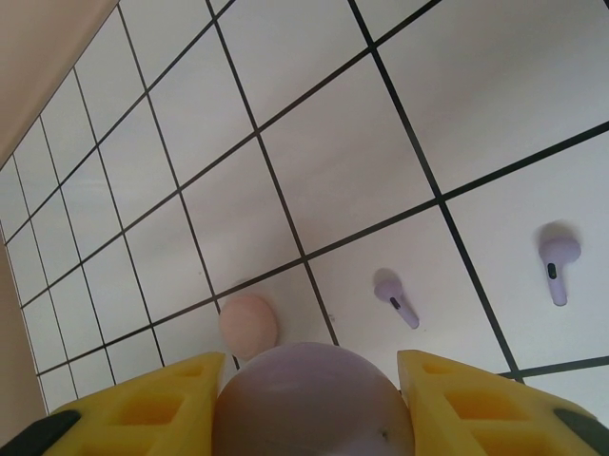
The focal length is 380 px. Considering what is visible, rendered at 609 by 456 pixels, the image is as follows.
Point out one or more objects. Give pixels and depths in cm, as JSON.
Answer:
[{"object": "lilac charging case", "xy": [315, 404], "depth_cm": 7.6}, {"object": "bench", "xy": [285, 114], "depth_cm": 26.2}]

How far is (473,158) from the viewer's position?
0.198 m

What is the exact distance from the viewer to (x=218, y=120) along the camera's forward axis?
298 millimetres

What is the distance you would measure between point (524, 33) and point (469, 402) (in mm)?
188

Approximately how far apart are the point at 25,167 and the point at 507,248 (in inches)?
22.91

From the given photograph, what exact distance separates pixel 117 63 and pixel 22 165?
258mm

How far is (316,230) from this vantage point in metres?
0.255

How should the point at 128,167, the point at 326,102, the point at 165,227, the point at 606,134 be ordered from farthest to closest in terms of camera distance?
the point at 128,167 → the point at 165,227 → the point at 326,102 → the point at 606,134

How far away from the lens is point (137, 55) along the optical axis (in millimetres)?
350

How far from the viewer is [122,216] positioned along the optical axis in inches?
15.10

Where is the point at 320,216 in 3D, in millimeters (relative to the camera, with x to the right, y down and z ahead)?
(11, -11, 253)

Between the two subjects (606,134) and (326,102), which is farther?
(326,102)

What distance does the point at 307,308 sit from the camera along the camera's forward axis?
0.867 ft

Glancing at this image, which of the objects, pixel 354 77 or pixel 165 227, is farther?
pixel 165 227

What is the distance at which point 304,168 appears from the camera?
25.7 cm

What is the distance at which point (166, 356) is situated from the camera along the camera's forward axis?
1.181 feet

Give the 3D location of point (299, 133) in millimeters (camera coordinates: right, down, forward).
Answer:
(-3, -67, 257)

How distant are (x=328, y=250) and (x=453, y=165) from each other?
94 millimetres
